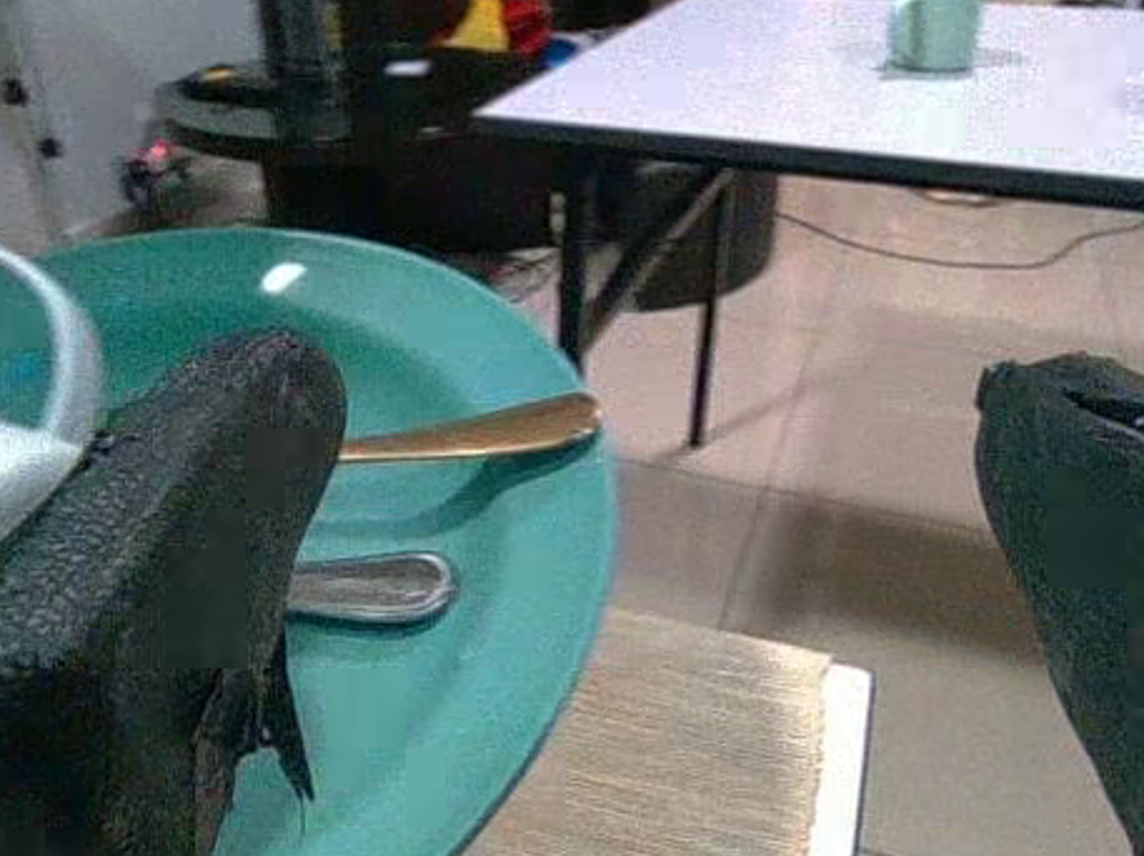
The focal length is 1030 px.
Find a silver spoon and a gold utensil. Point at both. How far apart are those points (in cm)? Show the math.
Silver spoon: at (369, 584), depth ≈ 18.7 cm
Gold utensil: at (469, 429), depth ≈ 20.3 cm
Difference in the image plane ≈ 3.1 cm
Depth difference = 20.3 - 18.7 = 1.6 cm
Distance = sqrt(difference in the image plane^2 + depth difference^2) = sqrt(3.1^2 + 1.6^2) = 3.5 cm
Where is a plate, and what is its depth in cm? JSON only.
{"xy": [454, 712], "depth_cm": 15.8}
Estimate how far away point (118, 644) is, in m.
0.062
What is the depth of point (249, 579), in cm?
7.8
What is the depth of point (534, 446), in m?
0.198
